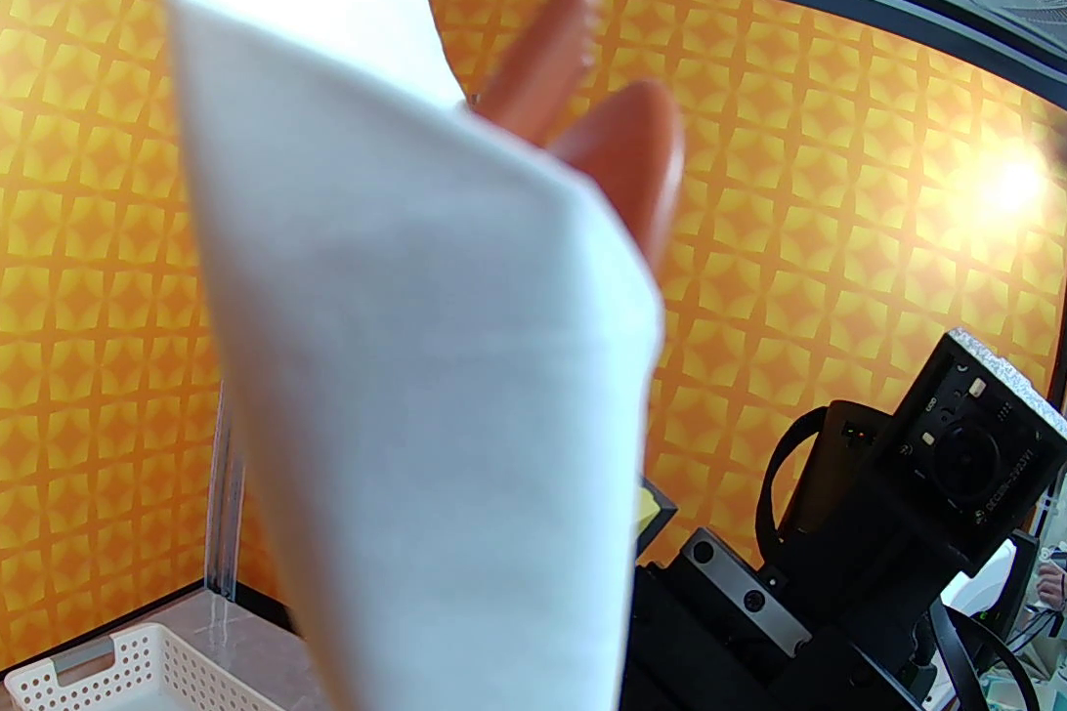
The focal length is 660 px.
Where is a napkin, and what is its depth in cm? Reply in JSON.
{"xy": [436, 310], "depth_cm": 3.9}
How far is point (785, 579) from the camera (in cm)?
16.0
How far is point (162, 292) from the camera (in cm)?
68.2
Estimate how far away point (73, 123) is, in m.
0.483
